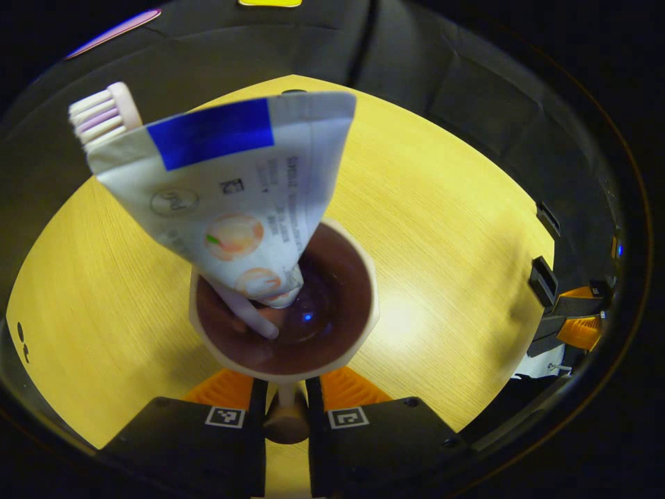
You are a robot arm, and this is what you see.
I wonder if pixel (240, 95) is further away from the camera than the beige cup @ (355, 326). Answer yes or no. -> yes
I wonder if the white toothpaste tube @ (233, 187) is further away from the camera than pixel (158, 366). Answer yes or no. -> no
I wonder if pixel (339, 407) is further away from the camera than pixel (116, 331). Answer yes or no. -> no
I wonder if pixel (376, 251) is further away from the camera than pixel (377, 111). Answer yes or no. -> no
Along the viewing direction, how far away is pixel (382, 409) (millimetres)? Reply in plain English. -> Roughly 64 millimeters.
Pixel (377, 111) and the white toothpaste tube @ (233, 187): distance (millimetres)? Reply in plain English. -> Roughly 454 millimeters.
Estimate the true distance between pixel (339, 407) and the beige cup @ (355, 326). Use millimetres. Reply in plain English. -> Roughly 43 millimeters in a straight line.
